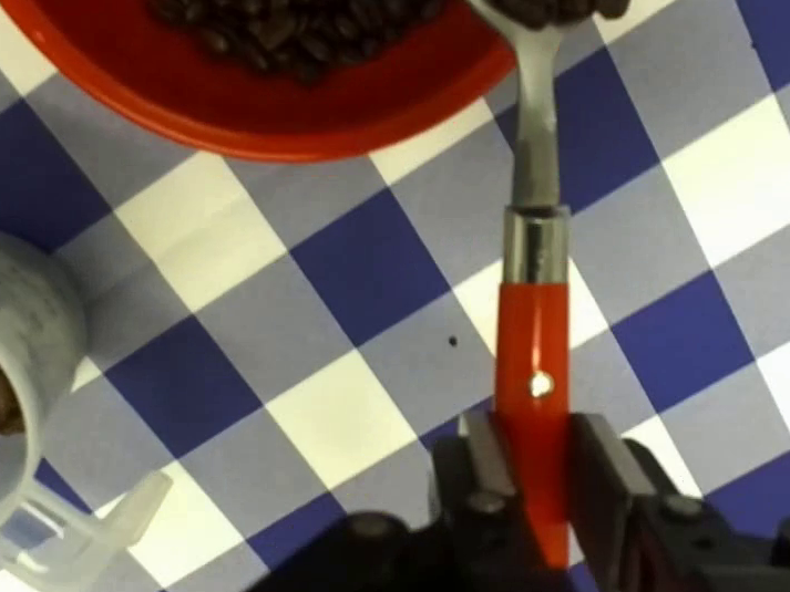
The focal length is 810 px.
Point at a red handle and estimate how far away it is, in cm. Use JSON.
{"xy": [532, 338], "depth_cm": 15.9}
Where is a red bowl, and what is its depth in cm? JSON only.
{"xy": [242, 114], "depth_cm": 22.7}
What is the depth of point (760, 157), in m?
0.272
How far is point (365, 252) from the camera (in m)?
0.277
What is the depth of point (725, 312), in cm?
29.3
